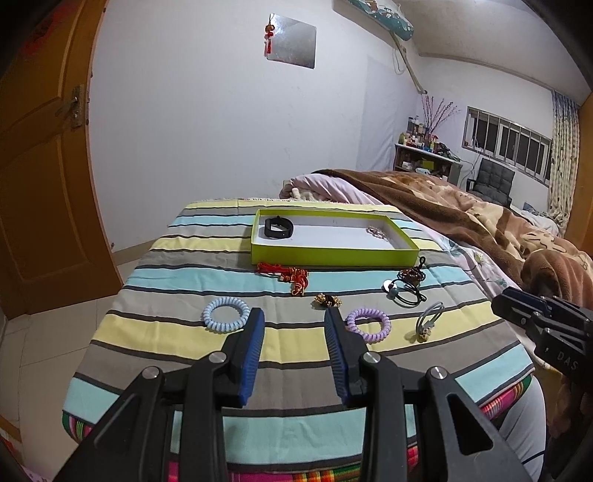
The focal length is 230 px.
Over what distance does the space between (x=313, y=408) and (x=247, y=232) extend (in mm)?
332

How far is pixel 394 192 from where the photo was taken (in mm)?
788

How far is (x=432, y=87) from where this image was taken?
182.2 centimetres

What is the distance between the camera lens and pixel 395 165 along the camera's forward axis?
2.28 meters

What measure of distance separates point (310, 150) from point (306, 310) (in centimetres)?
157.7

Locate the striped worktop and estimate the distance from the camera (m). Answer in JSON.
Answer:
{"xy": [178, 333], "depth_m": 0.214}

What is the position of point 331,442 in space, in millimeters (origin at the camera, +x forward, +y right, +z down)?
(133, 30, 147)

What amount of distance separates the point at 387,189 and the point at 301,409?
2.694ft

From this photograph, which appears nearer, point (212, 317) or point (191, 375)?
point (191, 375)

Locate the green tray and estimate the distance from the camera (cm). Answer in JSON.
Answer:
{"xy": [333, 255], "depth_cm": 33.3}

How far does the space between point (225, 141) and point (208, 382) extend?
140.2 cm

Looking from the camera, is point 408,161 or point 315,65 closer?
point 315,65

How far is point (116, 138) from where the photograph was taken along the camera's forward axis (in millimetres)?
809

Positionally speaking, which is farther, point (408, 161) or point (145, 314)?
point (408, 161)

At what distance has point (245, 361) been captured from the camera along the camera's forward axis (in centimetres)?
7.6

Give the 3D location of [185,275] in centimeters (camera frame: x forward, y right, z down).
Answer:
(29.9, -15.3, 2.9)

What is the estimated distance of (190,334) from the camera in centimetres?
21.6

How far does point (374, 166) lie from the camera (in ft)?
6.95

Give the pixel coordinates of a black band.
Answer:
(278, 227)

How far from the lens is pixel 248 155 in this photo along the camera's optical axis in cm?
133.8
